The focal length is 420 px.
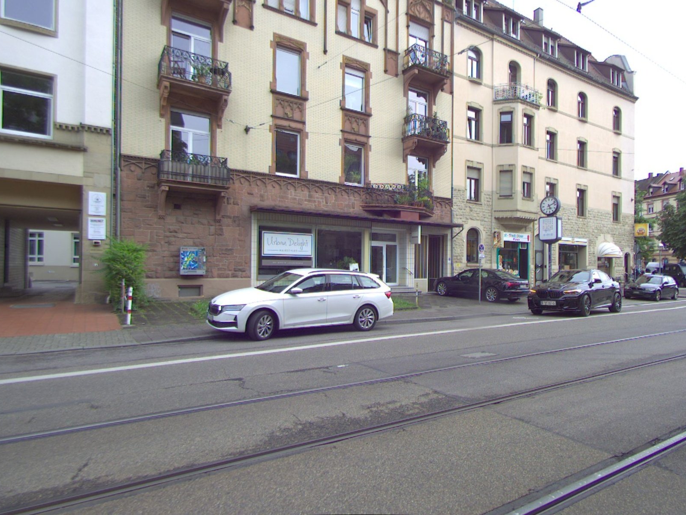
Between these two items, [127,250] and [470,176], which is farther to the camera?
[470,176]

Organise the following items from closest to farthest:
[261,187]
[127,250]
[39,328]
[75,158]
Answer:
[39,328]
[127,250]
[75,158]
[261,187]

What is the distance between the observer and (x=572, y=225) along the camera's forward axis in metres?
30.0

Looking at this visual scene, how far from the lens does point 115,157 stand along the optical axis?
15.4m

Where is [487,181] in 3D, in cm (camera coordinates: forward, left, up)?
(2529, -881, 442)

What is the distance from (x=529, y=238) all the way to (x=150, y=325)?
24069mm

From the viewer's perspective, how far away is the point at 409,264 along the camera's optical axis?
22.1m

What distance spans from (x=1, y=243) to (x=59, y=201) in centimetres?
685

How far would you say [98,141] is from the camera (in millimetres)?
14883

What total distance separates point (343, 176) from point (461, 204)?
23.0 ft

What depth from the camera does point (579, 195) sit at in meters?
30.9

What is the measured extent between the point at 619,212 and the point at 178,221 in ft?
111

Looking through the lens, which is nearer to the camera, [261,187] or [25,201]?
[25,201]

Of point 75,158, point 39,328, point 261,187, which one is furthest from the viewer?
point 261,187

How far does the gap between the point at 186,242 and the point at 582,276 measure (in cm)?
1611

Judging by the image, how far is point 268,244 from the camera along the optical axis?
18134mm

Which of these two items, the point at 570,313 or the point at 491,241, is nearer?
the point at 570,313

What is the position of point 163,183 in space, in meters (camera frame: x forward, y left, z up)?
(15.29, 6.34, 2.50)

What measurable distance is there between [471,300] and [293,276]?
10.4 m

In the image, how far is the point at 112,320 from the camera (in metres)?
10.4

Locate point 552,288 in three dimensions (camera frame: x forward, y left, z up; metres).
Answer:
(14.51, -7.36, -1.04)

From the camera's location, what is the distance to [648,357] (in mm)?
6818

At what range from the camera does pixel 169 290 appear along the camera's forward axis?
16155 mm
